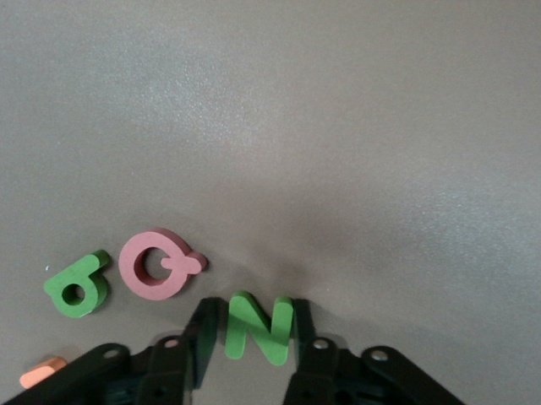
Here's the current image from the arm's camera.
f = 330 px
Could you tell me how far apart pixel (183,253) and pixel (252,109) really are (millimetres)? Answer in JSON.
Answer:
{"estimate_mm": 72}
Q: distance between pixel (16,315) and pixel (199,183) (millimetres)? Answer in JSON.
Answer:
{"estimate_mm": 120}
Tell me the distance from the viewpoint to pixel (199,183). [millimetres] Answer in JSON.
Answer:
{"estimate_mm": 152}
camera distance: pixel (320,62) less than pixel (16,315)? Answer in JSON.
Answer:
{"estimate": true}
